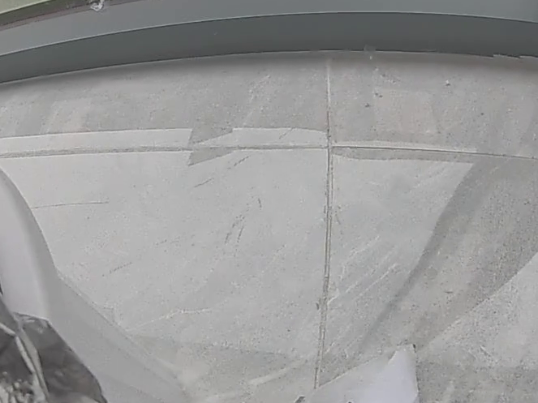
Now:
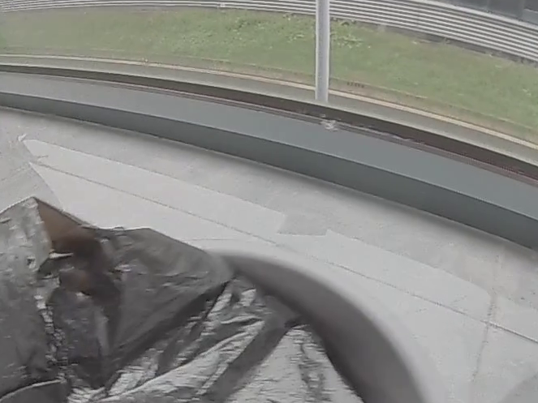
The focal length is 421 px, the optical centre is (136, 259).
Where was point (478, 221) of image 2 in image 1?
[290, 42]
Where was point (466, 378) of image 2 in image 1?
[318, 218]
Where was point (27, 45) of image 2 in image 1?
out of view
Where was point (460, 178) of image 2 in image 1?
[250, 3]
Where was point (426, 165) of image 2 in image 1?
[209, 4]
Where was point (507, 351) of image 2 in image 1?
[364, 171]
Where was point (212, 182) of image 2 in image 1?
[3, 116]
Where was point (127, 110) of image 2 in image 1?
out of view
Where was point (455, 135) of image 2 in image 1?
out of view
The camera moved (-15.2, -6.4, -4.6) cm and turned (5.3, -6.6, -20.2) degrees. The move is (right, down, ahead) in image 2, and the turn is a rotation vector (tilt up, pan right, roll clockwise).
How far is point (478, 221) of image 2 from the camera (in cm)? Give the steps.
Same point in image 1: (290, 42)
Lens distortion: too large to triangulate
Depth ≈ 41.8 cm
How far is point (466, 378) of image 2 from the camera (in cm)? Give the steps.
Same point in image 1: (318, 218)
Lens distortion: too large to triangulate
Depth ≈ 34.5 cm
